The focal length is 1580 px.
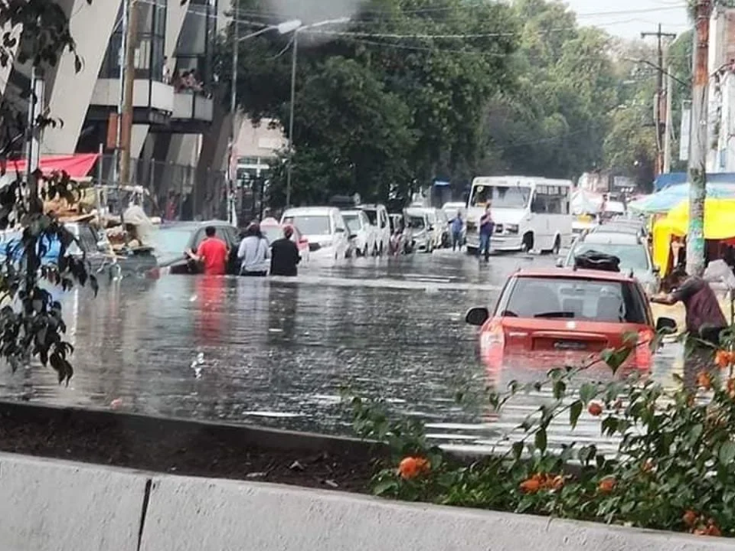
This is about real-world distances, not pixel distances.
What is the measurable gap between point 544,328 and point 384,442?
809 centimetres

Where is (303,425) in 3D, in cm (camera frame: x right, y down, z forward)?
(-52, 122, 1279)

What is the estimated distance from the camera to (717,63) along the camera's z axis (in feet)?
202

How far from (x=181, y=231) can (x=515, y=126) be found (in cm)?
3346

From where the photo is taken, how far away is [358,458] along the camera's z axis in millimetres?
6942

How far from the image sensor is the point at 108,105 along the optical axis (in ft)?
160

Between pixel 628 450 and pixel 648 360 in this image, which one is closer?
pixel 628 450

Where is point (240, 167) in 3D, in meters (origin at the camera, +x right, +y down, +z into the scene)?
(-5.39, -4.58, 66.88)

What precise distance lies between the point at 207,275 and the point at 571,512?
29.6 m

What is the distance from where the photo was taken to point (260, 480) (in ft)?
22.1

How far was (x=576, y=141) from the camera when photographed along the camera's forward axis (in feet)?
225

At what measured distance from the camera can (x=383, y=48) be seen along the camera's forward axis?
2228 inches

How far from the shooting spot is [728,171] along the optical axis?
1687 inches

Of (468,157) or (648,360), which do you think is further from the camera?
(468,157)

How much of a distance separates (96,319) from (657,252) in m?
19.0

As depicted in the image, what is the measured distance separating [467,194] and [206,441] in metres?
62.1

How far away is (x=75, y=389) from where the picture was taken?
1483 cm

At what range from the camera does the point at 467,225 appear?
192ft

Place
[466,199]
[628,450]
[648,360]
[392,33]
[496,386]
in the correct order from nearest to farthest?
[628,450]
[648,360]
[496,386]
[392,33]
[466,199]

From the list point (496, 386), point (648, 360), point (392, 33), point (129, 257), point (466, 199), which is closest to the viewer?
point (648, 360)

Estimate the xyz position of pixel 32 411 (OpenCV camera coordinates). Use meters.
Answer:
(-1.69, 0.68, 8.00)

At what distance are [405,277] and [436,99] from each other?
19.1 m
